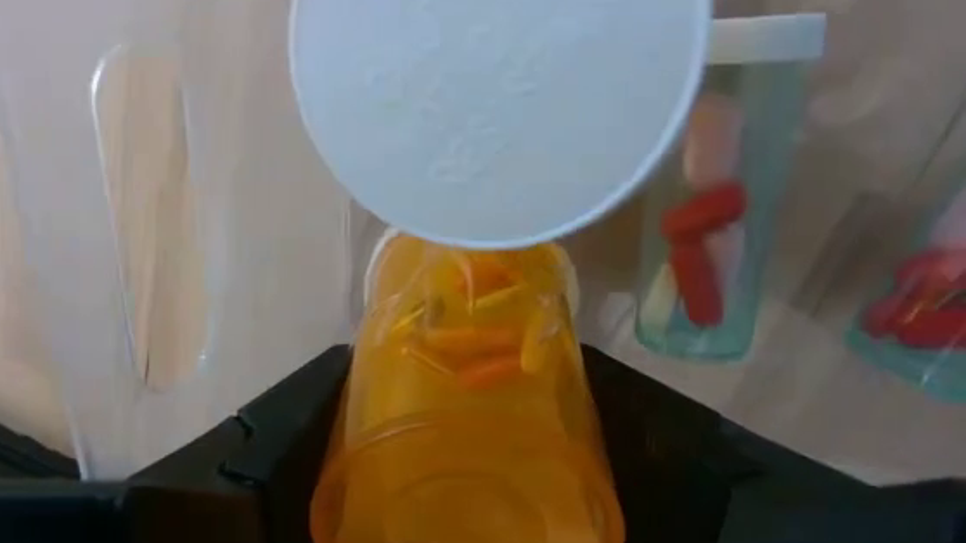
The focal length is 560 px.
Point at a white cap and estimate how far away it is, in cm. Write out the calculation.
Pixel: (499, 75)
Edges: (300, 104), (689, 104)
Apparent size = 689 - 300 = 389 px
Actual size ≈ 4.2 cm
Distance from the camera = focal length · actual size / apparent size = 560 · 4.2 / 389 = 6.0 cm
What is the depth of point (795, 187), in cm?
11.8
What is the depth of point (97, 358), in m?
0.19
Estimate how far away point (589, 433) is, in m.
0.07
